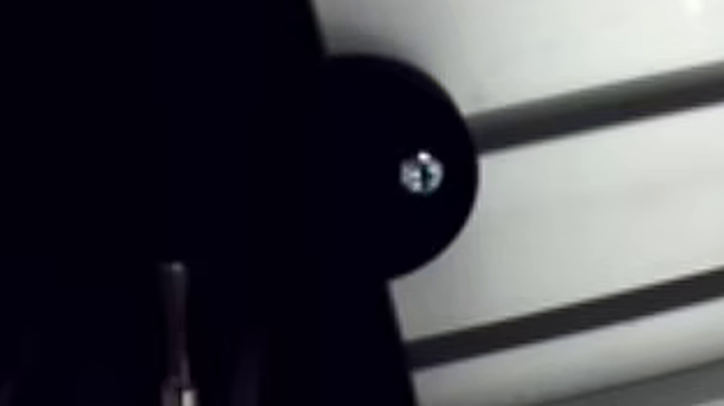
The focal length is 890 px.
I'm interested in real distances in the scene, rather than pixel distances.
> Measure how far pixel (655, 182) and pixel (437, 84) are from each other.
Approximately 54 mm
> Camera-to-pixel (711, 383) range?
Approximately 205 mm
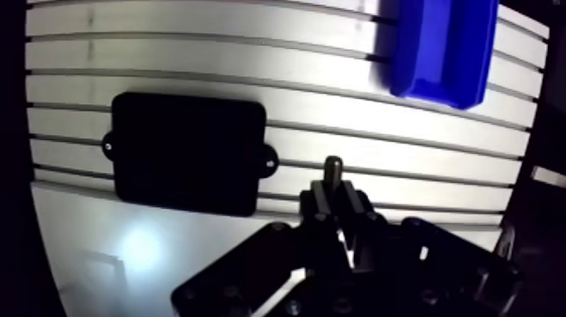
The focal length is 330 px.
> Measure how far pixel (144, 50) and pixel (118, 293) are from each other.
Approximately 406 mm
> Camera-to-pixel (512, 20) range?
Approximately 369 mm
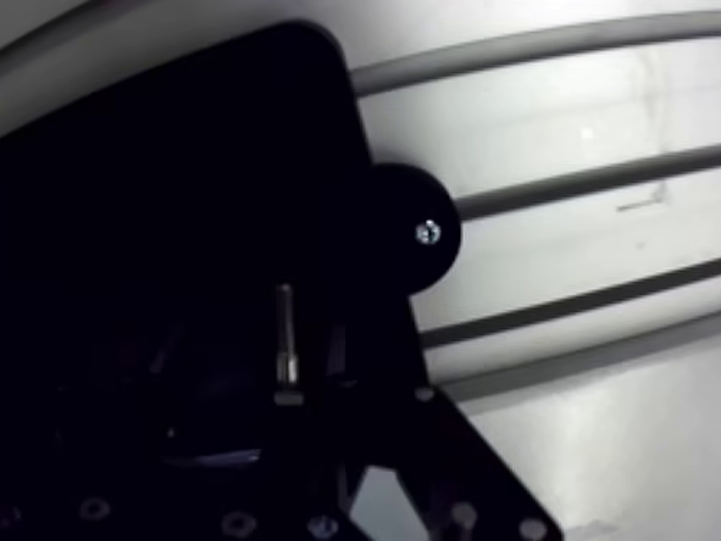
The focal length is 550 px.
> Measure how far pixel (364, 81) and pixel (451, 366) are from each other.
Approximately 116 mm
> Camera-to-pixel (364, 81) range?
Approximately 164 mm
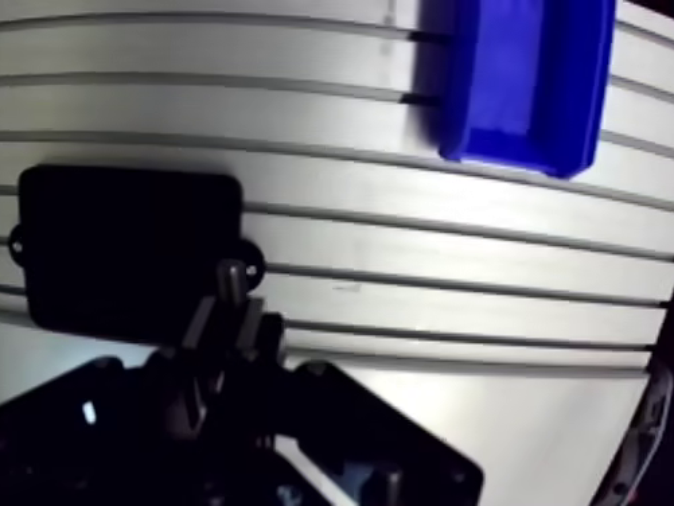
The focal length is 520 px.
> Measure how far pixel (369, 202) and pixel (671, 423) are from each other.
Approximately 1988 mm
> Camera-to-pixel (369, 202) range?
Approximately 412 mm
